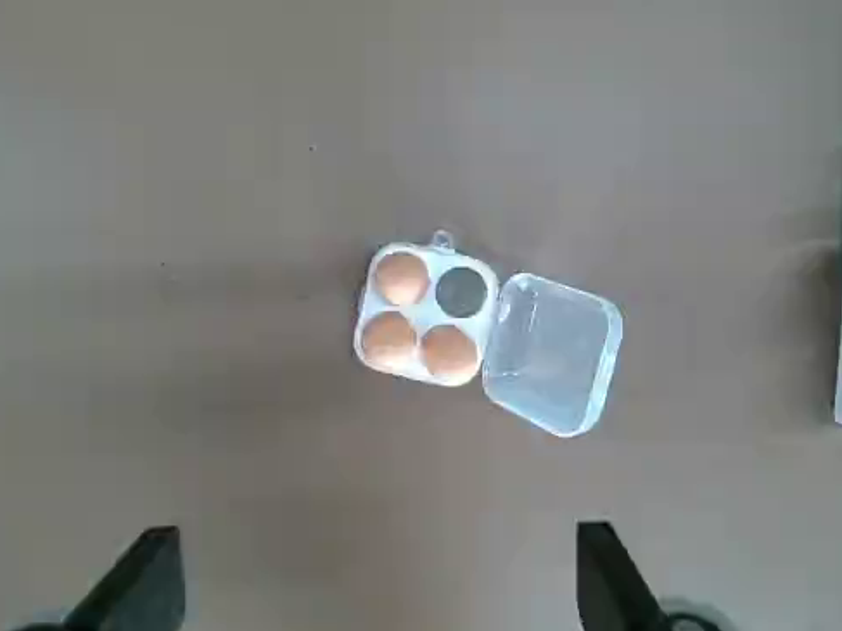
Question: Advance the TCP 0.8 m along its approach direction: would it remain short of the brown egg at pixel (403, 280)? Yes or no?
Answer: no

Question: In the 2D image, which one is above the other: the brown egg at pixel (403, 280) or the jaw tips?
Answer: the brown egg at pixel (403, 280)

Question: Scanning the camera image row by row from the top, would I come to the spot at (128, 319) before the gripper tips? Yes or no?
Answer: yes

